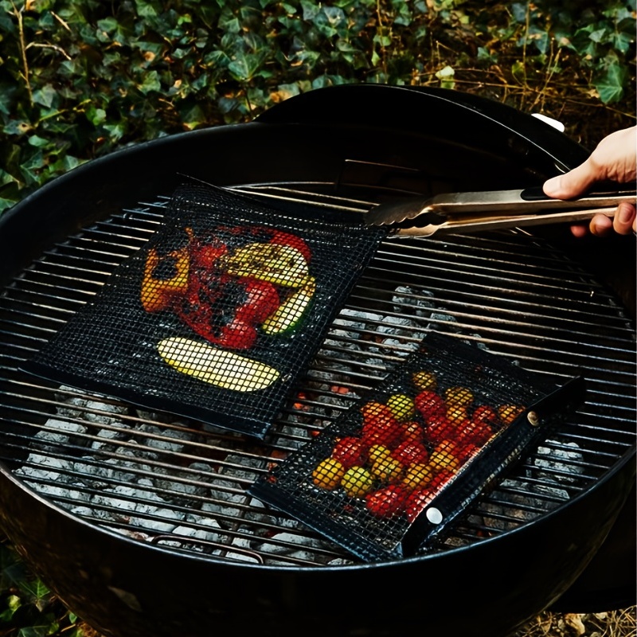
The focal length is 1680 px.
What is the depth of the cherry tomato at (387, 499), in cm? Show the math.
Edges: (369, 511), (409, 491)
Actual span ≈ 3.6 cm
Apparent span = √((409 − 369)² + (511 − 491)²) = 45 px
Depth = focal length × actual span / apparent span = 1680 × 3.6 / 45 = 134.4 cm
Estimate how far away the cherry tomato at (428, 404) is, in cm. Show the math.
Edges: (424, 390), (435, 418)
Actual span ≈ 2.5 cm
Apparent span = √((435 − 424)² + (418 − 390)²) = 30 px
Depth = focal length × actual span / apparent span = 1680 × 2.5 / 30 = 140.0 cm
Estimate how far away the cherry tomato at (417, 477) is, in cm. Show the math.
Edges: (403, 478), (432, 477)
Actual span ≈ 2.4 cm
Apparent span = √((432 − 403)² + (478 − 477)²) = 29 px
Depth = focal length × actual span / apparent span = 1680 × 2.4 / 29 = 139.0 cm
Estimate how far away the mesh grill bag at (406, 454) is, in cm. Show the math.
Edges: (363, 562), (583, 378)
Actual span ≈ 23.6 cm
Apparent span = √((583 − 363)² + (562 − 378)²) = 287 px
Depth = focal length × actual span / apparent span = 1680 × 23.6 / 287 = 138.1 cm
